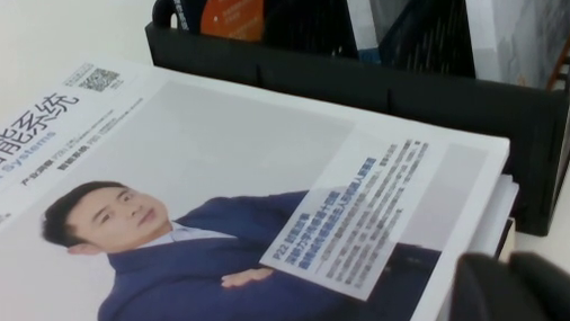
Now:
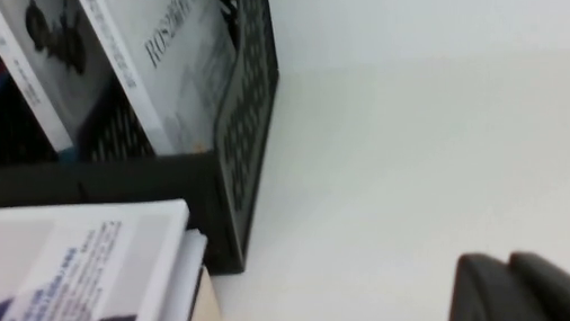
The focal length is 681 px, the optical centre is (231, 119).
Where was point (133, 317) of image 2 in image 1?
[437, 252]
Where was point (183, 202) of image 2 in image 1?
[506, 141]
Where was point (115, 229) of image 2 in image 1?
[420, 150]
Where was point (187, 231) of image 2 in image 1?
[502, 174]
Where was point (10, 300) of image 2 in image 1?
[303, 193]
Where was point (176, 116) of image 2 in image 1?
[511, 40]
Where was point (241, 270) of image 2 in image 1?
[544, 234]
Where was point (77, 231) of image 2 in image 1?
[377, 141]
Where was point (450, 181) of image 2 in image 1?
out of view
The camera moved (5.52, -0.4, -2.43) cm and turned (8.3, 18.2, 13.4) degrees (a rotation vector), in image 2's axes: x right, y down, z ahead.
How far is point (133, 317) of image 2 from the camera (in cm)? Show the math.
In image 1: (437, 252)
Lens distortion: small
Without the rotation = (437, 252) rotated by (-8.3, -18.2, -13.4) degrees = (255, 322)
Parallax in x = 255 - 133 = 122 px
Pixels from centre = 255 - 231 = 24 px
Depth = (focal length * move right - pixels from centre * move ahead) / parallax = (681 * 5.52 - 24 * (-2.43)) / 122 = (3759.12 - (-58.32)) / 122 = 3817.44 / 122 = 31.3 cm
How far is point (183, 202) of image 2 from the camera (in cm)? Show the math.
In image 1: (506, 141)
Lens distortion: small
Without the rotation = (506, 141) rotated by (-8.3, -18.2, -13.4) degrees = (288, 199)
Parallax in x = 288 - 183 = 105 px
Pixels from centre = 288 - 231 = 57 px
Depth = (focal length * move right - pixels from centre * move ahead) / parallax = (681 * 5.52 - 57 * (-2.43)) / 105 = (3759.12 - (-138.51)) / 105 = 3897.63 / 105 = 37.1 cm
